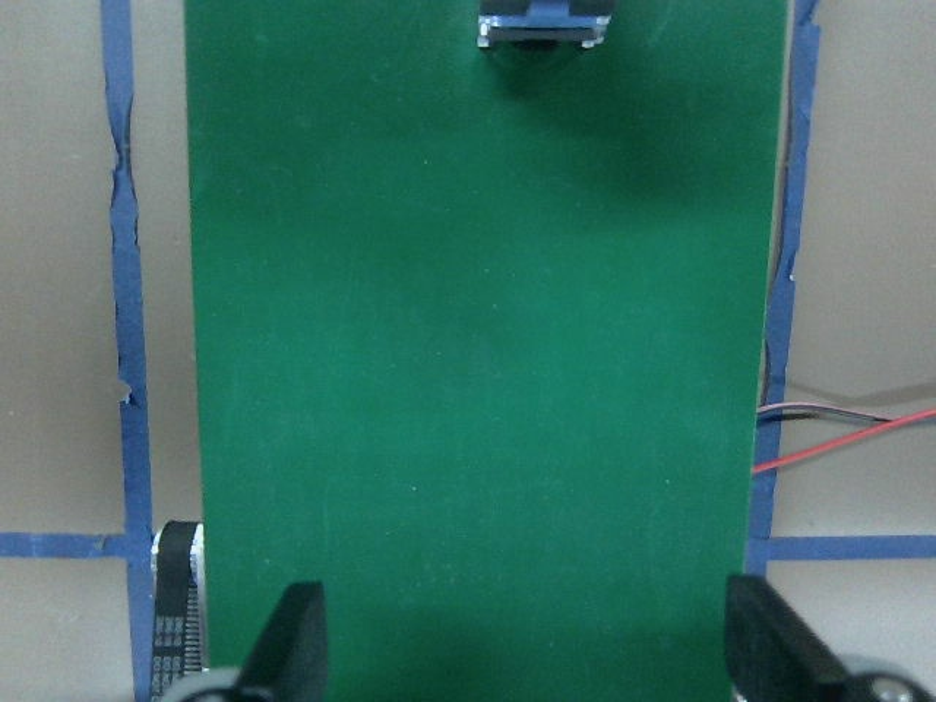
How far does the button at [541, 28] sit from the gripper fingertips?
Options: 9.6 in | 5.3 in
5.3 in
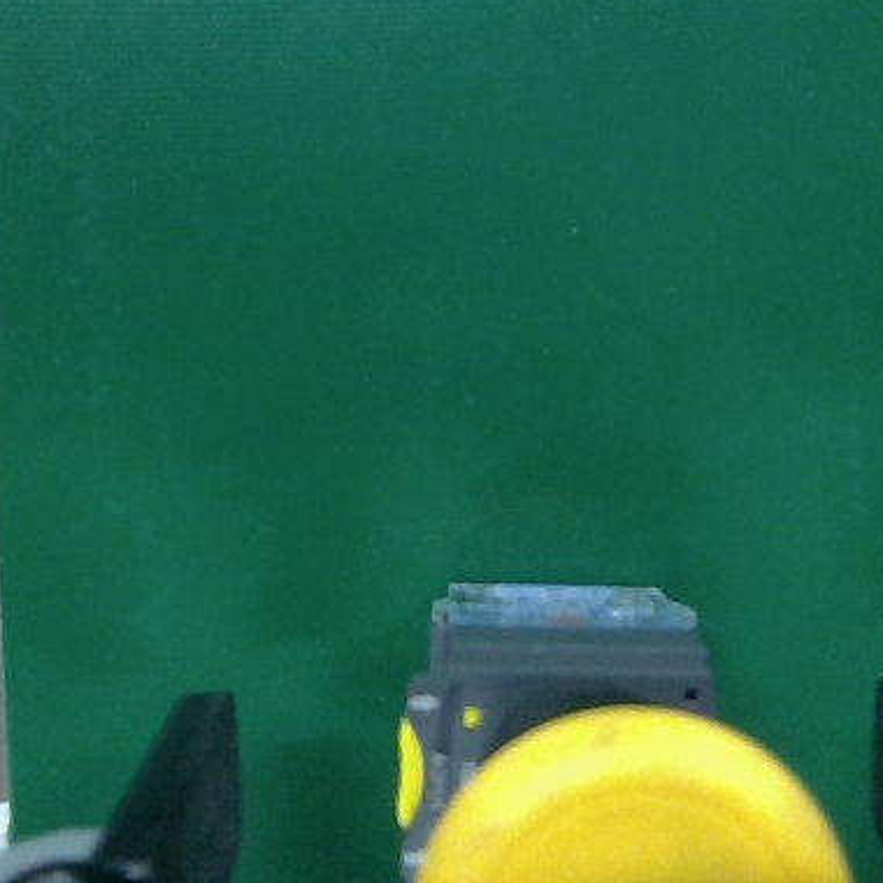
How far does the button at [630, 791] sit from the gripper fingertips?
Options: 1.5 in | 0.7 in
1.5 in
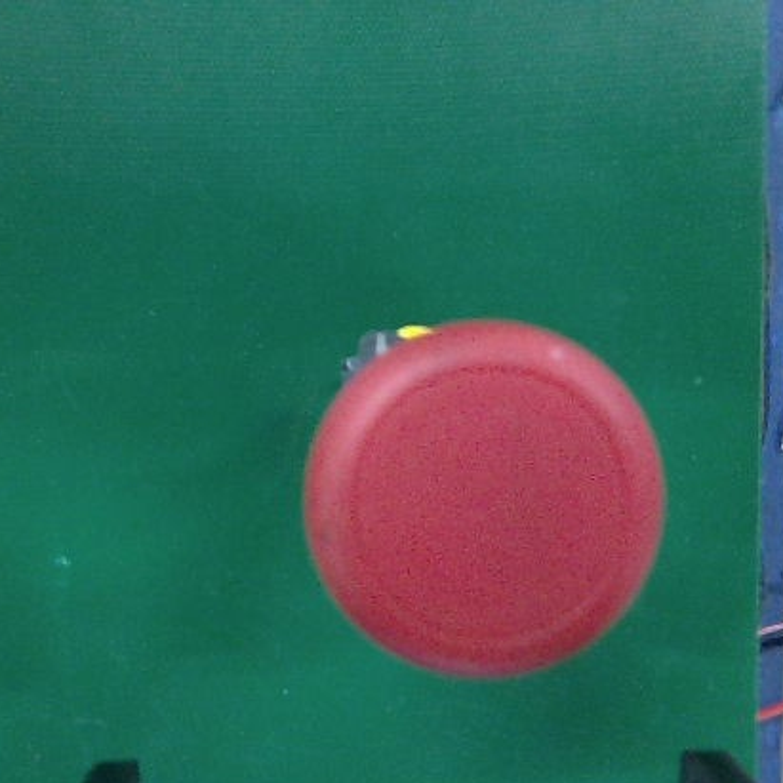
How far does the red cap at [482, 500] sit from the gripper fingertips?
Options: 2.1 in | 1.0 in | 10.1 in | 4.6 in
2.1 in
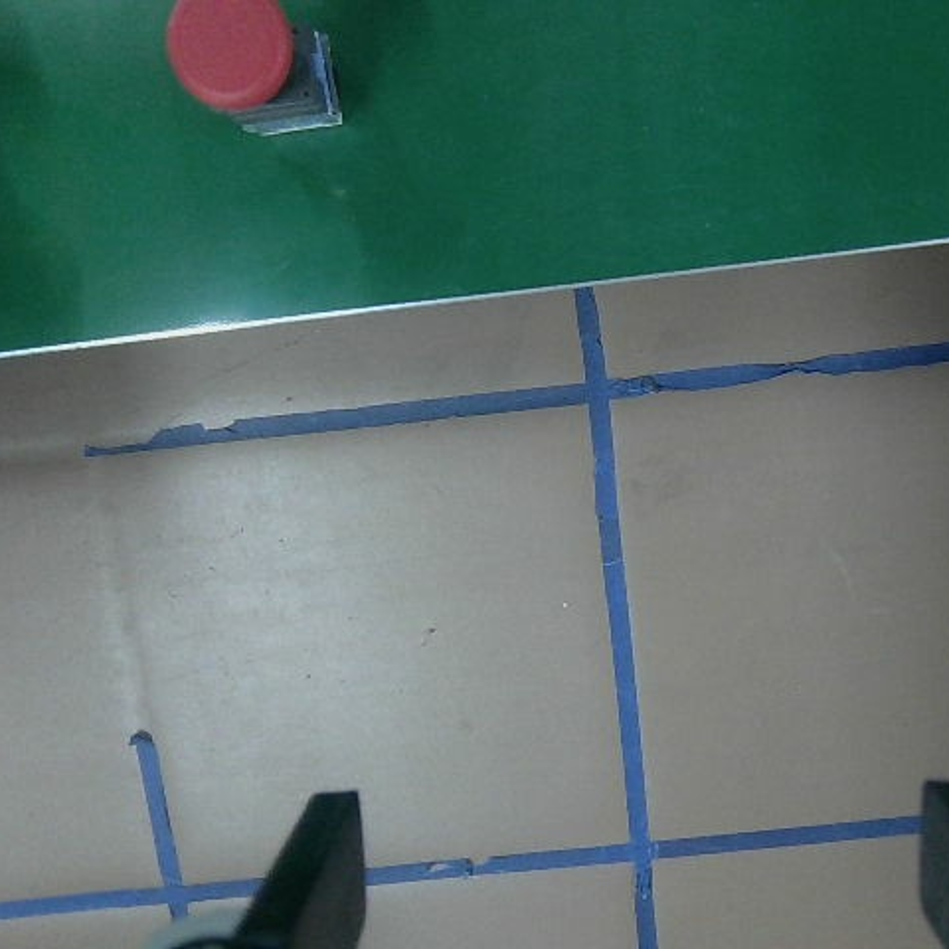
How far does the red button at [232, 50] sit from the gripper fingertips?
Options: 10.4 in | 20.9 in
10.4 in
